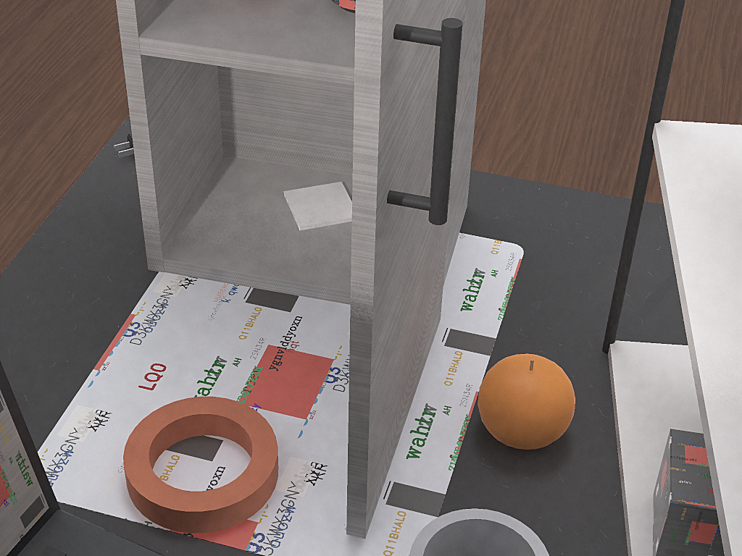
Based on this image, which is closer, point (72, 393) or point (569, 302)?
point (72, 393)

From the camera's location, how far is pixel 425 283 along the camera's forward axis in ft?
3.078

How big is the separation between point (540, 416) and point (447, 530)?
0.124m

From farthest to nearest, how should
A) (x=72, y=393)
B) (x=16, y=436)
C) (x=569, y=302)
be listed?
(x=569, y=302) → (x=72, y=393) → (x=16, y=436)

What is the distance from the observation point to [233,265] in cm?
109.5

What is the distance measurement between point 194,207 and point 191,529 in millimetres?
368

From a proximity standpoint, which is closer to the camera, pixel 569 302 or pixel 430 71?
pixel 430 71

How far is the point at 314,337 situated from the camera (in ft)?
3.442

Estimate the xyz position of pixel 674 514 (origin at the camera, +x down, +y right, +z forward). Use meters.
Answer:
(0.156, 0.201, 0.823)

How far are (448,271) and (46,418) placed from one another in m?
0.373

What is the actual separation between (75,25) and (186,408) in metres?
1.995

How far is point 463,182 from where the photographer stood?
3.687 feet

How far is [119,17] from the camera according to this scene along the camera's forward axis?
3.113ft

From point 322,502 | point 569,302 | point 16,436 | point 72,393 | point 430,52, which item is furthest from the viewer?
point 569,302

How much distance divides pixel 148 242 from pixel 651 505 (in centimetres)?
48.1

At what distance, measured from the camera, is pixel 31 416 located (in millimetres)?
973

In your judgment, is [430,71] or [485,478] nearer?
[430,71]

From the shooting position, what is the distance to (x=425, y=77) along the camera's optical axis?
771 millimetres

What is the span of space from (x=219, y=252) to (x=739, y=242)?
1.599ft

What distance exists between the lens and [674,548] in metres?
0.845

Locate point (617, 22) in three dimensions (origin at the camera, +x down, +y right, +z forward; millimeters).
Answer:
(-583, 560, 2832)

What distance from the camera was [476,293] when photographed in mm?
1097

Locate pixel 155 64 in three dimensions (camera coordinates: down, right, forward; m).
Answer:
(-0.172, -0.173, 1.002)
